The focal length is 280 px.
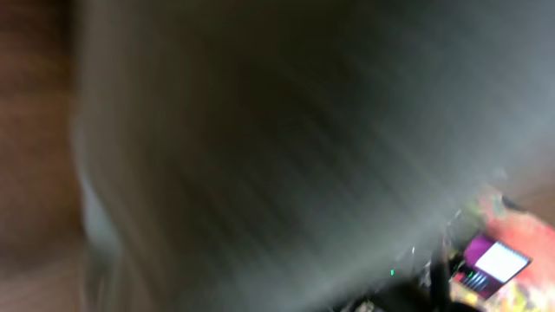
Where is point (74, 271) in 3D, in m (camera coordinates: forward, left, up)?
(0.077, 0.057, -0.032)

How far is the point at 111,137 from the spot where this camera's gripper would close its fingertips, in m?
0.062

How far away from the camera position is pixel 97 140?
0.063 m

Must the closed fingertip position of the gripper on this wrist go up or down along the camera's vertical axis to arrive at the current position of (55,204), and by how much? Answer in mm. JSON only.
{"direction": "up", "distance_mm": 23}

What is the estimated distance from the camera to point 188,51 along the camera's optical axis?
0.062 m

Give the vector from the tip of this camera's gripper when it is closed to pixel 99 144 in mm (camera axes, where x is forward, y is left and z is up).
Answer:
(-32, 39, 37)

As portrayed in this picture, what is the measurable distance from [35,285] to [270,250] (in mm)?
62

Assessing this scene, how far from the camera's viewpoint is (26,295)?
7.2 cm

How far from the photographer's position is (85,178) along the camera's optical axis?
0.213 feet

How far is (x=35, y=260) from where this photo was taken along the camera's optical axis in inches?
2.68

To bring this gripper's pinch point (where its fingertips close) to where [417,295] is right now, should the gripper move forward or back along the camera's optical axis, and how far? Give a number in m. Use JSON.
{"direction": "forward", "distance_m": 0.257}

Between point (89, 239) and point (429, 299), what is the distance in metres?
0.399

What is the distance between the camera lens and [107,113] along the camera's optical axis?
0.201 ft

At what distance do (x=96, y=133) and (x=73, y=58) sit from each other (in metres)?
0.017

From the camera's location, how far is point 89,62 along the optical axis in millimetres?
55

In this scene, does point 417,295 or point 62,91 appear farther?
point 417,295

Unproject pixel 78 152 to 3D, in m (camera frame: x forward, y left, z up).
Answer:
(0.062, 0.044, 0.001)

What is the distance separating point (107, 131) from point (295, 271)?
5.5 centimetres

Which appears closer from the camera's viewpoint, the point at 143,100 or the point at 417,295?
the point at 143,100

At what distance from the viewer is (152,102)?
63 millimetres

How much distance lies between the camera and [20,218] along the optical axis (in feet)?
0.198

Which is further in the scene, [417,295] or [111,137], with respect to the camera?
[417,295]

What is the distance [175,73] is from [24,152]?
33mm

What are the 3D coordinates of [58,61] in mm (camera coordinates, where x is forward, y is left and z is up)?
(50, 39, 17)

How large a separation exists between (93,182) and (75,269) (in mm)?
31
